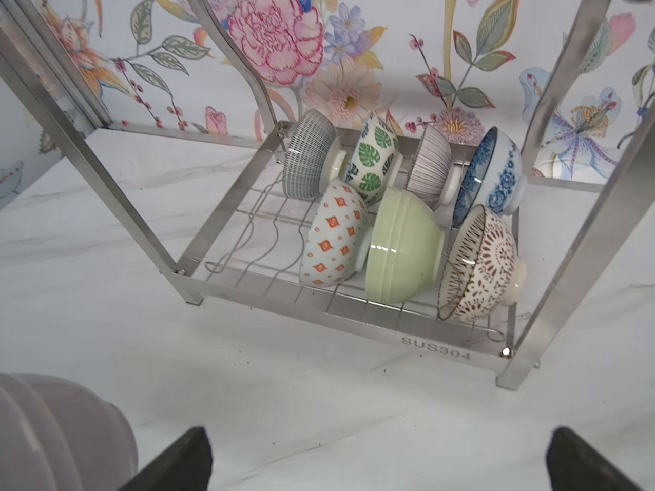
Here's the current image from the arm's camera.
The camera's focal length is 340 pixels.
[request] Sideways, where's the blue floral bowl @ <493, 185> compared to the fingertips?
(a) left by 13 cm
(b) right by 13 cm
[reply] (b)
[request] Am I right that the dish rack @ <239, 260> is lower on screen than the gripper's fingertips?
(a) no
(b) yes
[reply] (a)
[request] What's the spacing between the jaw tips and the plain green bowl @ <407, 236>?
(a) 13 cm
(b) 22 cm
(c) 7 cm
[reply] (b)
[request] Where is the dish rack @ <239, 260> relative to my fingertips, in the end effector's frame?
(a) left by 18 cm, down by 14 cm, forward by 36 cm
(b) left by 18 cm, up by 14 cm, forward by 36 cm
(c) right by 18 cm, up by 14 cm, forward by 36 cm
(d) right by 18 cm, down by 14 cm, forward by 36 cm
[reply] (a)
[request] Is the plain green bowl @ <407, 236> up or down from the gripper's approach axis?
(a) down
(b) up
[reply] (a)
